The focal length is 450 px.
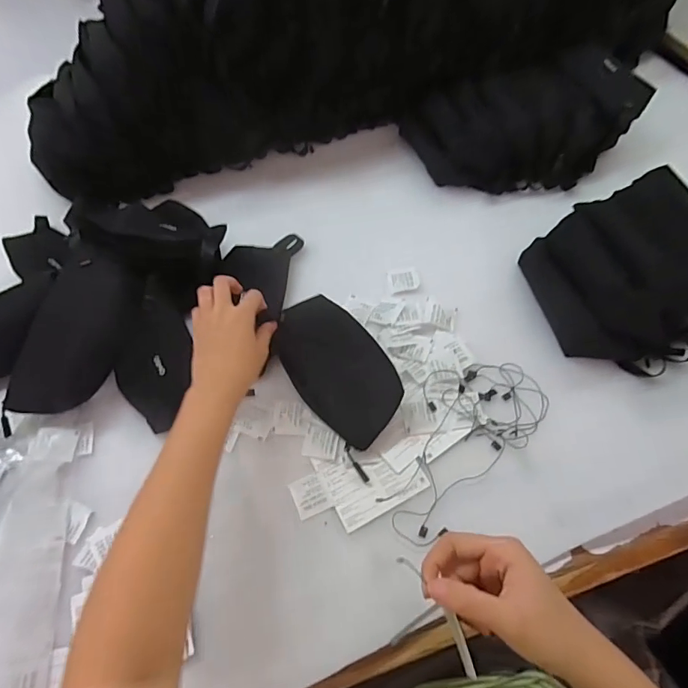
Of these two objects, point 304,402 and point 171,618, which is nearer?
point 171,618

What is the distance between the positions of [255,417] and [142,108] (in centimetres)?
47.8

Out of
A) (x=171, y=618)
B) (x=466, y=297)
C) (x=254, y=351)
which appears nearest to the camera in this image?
(x=171, y=618)

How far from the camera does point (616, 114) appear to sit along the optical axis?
25.27 inches

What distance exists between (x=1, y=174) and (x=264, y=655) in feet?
3.617

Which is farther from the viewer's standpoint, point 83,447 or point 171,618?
point 83,447

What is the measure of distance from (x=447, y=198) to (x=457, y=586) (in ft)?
1.812

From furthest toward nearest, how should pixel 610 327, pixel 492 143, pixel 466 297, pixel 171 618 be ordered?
1. pixel 492 143
2. pixel 466 297
3. pixel 610 327
4. pixel 171 618

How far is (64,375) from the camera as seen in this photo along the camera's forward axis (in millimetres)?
527

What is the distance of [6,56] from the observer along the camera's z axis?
1061mm

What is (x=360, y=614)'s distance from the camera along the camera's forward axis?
425mm

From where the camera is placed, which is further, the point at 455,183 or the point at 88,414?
the point at 455,183

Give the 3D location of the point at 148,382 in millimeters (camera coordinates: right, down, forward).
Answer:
(-235, 46, 545)

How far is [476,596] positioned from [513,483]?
203 mm

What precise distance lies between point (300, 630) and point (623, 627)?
16.71 inches

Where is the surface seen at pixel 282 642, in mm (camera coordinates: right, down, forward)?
(-56, 276, 418)

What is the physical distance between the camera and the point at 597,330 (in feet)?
1.692

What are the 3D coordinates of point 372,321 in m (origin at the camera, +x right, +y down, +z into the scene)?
(0.036, -0.029, 0.579)

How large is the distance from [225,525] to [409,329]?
0.306 m

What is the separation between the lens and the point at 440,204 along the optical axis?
2.240 ft

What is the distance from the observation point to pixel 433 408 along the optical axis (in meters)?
0.517

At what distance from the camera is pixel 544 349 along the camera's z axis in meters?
0.551

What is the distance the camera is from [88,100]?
0.641 meters
